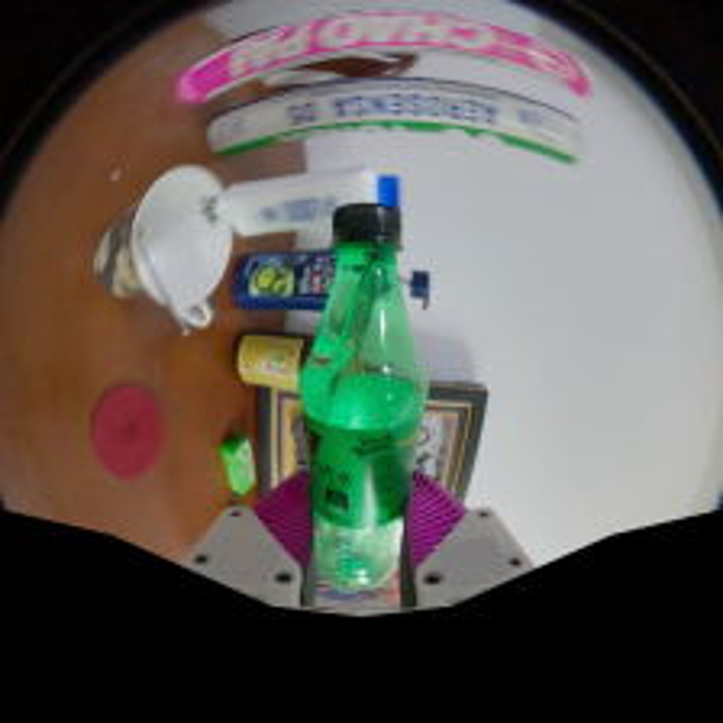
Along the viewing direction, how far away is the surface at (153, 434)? 21.4 cm.
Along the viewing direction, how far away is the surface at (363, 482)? 10.4 cm.
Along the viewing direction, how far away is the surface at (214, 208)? 16.5 cm.
